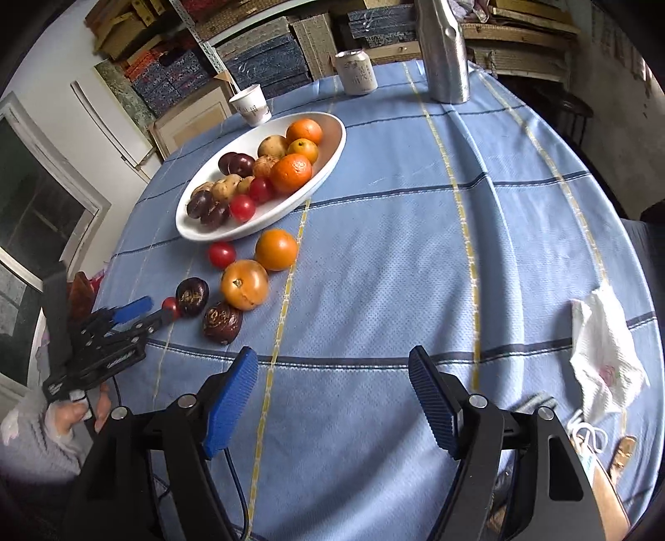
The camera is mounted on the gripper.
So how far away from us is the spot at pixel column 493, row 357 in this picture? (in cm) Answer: 14.1 cm
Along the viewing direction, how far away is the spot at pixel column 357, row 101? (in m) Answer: 0.374 m
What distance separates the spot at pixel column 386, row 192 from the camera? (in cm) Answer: 24.5 cm
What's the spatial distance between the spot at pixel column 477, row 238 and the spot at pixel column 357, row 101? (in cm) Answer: 35.1 cm
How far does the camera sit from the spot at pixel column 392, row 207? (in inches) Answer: 9.1 in
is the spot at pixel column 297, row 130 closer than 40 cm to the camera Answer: yes
